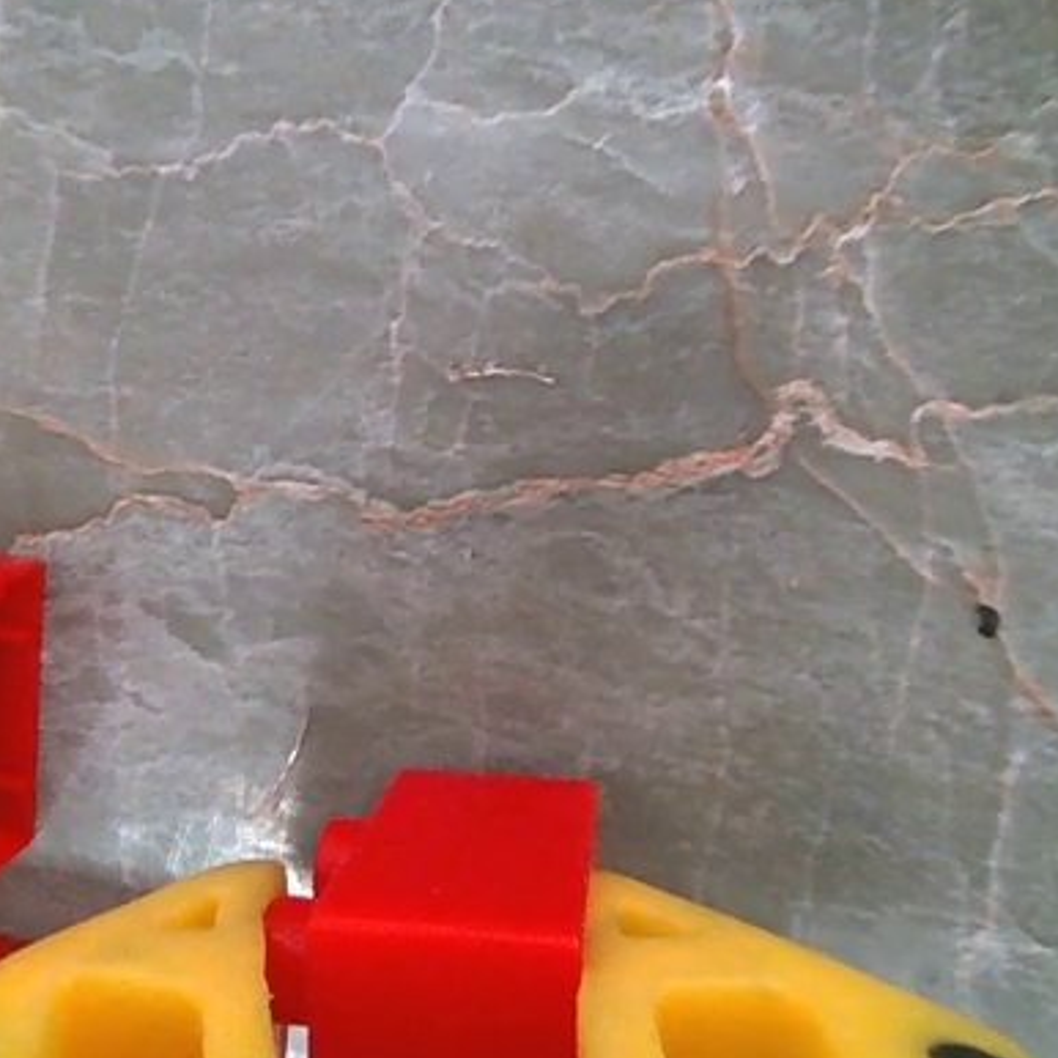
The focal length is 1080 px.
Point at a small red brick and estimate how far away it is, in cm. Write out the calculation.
Location: (445, 894)
Endpoints: (269, 979), (579, 979)
Size in the image = 579 - 269 = 310 px
Real size: about 2.0 cm
Depth = focal length * real size / size in the image = 1080 * 2.0 / 310 = 7.0 cm
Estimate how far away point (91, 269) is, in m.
0.107
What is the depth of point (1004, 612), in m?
0.097
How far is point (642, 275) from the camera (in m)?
0.099
